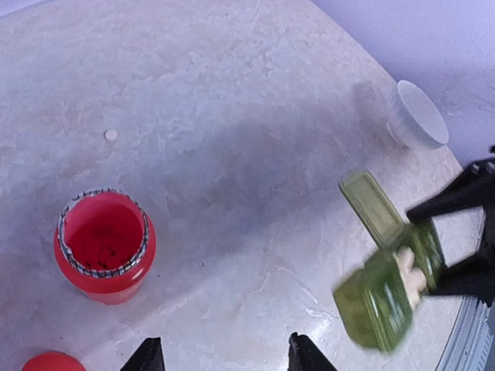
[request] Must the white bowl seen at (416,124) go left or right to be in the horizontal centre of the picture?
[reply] left
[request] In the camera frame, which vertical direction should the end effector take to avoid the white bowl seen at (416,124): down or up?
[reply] down
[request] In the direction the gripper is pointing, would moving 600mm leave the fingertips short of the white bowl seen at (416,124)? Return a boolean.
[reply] false
